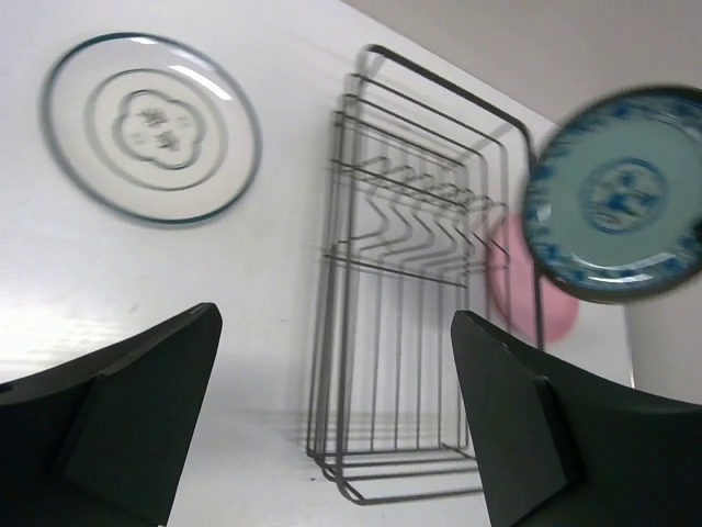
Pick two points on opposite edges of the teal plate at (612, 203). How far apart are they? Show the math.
Physical size ≈ 14.3 cm
Edge pixels: (612, 97), (612, 302)
Size in the image = 302 - 97 = 205 px
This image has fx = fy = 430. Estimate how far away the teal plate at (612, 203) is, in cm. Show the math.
Depth = focal length * physical size / size in the image = 430 * 14.3 / 205 = 30.0 cm
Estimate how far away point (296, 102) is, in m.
0.48
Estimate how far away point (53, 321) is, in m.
0.33
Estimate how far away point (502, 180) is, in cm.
66.0
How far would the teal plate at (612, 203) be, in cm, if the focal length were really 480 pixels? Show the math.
Depth = focal length * physical size / size in the image = 480 * 14.3 / 205 = 33.5 cm
